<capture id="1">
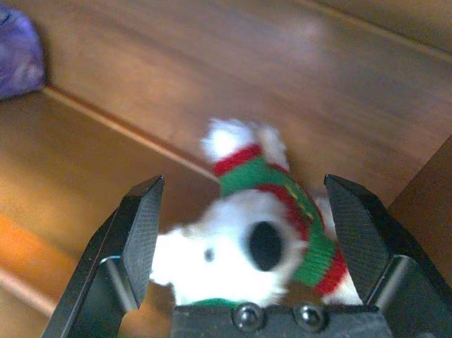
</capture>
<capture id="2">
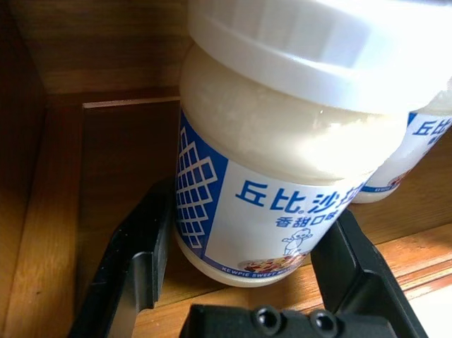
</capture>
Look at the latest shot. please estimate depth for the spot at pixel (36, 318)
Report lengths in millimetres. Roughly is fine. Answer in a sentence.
The distance between the lens and the spot at pixel (36, 318) is 99 mm.
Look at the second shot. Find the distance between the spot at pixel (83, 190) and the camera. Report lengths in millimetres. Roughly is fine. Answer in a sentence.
Seen from the camera, the spot at pixel (83, 190) lies at a depth of 144 mm.
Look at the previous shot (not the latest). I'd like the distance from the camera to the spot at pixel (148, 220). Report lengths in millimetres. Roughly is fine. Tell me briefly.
The spot at pixel (148, 220) sits 93 mm from the camera.
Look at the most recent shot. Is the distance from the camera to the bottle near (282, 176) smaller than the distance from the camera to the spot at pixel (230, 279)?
Yes.
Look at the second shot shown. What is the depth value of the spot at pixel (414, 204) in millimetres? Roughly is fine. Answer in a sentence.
The range from the camera to the spot at pixel (414, 204) is 160 mm.
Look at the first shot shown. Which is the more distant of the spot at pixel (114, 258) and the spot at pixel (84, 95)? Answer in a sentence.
Of the spot at pixel (114, 258) and the spot at pixel (84, 95), the one with the larger depth is the spot at pixel (84, 95).
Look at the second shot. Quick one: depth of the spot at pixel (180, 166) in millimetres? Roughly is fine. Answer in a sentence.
The image puts the spot at pixel (180, 166) at a depth of 80 mm.
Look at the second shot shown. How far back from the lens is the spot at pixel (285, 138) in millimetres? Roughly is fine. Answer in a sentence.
The depth at the spot at pixel (285, 138) is 56 mm.
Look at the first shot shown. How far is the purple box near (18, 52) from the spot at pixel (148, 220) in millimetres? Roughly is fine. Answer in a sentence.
The estimated distance from the spot at pixel (148, 220) to the purple box near (18, 52) is 267 mm.
